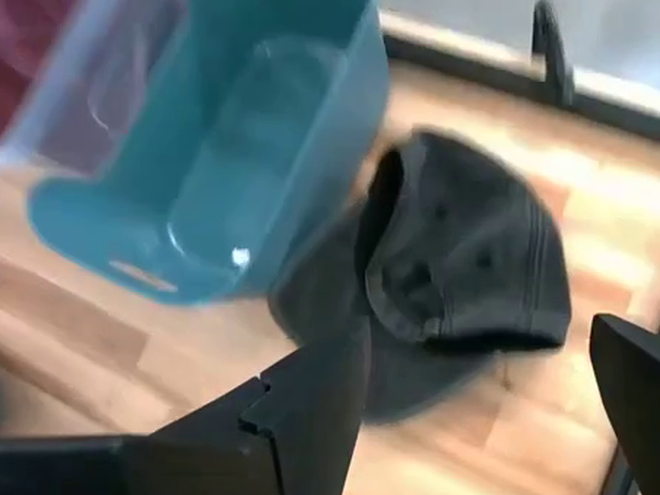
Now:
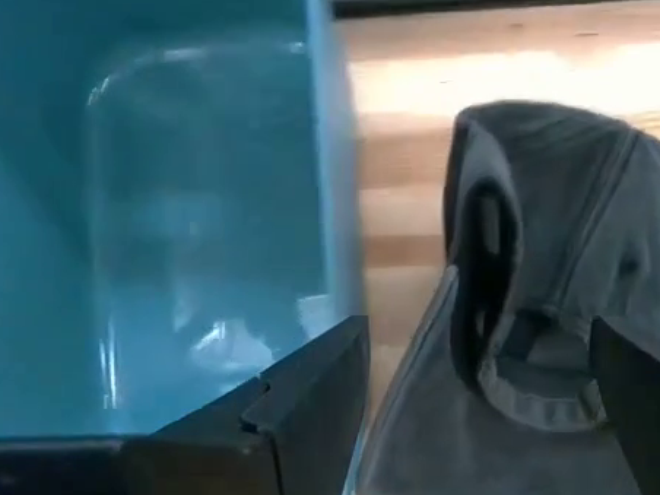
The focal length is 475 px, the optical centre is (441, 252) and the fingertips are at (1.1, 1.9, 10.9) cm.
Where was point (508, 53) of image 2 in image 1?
[484, 121]
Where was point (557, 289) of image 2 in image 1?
[439, 258]
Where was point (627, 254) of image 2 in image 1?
[484, 253]
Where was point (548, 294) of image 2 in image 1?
[434, 258]
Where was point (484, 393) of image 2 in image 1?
[366, 290]
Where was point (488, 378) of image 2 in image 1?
[373, 282]
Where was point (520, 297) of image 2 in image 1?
[418, 254]
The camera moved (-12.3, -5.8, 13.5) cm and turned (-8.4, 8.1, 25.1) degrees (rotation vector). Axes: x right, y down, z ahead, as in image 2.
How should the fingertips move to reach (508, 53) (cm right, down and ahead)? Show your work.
Same point in image 1: (484, 121)
Lens distortion: small
With the camera's turn undone = (484, 121) rotated by (8.4, -8.1, -25.1) degrees = (340, 52)
Parallax in x = 340 - 508 = -168 px
Pixels from centre = 340 - 441 = -101 px
Depth = (focal length * move right - pixels from centre * move ahead) / parallax = (475 * (-12.3) - (-101) * 13.5) / (-168) = (-5842.5 - (-1363.5)) / (-168) = -4479 / (-168) = 26.7 cm
Right of the camera = (x - centre x) * depth / focal length = (508 - 441) * 26.7 / 475 = 3.8 cm
Down from the camera = (y - centre y) * depth / focal length = (53 - 252) * 26.7 / 475 = -11.2 cm
Offset = (right, down, depth) - fingertips = (3.8, -11.2, 26.7) - (1.1, 1.9, 10.9) = (2.7, -13.1, 15.8) cm
Would the fingertips close on that exact spot? no
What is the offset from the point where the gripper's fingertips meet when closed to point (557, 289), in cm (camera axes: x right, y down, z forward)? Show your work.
Same point in image 1: (439, 258)
Lens distortion: small
With the camera's turn undone = (439, 258) rotated by (8.4, -8.1, -25.1) degrees = (361, 205)
Parallax in x = 361 - 557 = -196 px
Pixels from centre = 361 - 441 = -80 px
Depth = (focal length * move right - pixels from centre * move ahead) / parallax = (475 * (-12.3) - (-80) * 13.5) / (-196) = (-5842.5 - (-1080)) / (-196) = -4762.5 / (-196) = 24.3 cm
Right of the camera = (x - centre x) * depth / focal length = (557 - 441) * 24.3 / 475 = 5.9 cm
Down from the camera = (y - centre y) * depth / focal length = (289 - 252) * 24.3 / 475 = 1.9 cm
Offset = (right, down, depth) - fingertips = (5.9, 1.9, 24.3) - (1.1, 1.9, 10.9) = (4.8, 0.0, 13.4) cm
Would the fingertips close on that exact spot? no
